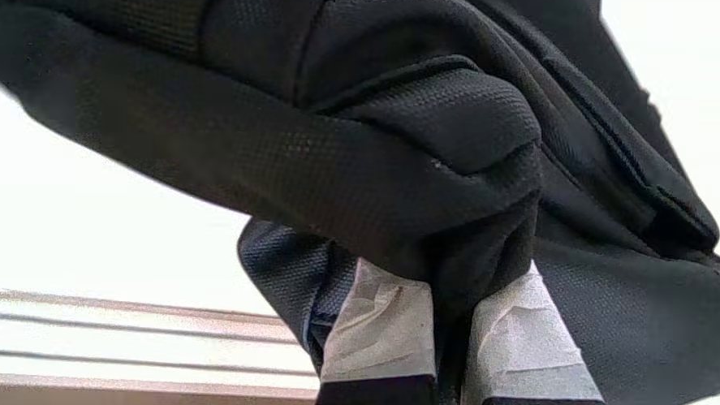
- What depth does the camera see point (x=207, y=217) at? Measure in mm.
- Approximately 738 mm
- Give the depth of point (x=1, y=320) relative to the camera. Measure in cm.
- Approximately 62.7 cm
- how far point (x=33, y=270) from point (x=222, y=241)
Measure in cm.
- Approximately 22.3 cm
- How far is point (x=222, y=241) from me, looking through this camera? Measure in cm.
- Approximately 73.5 cm
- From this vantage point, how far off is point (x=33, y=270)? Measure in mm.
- Approximately 651 mm
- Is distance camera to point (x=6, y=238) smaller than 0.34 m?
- Nope
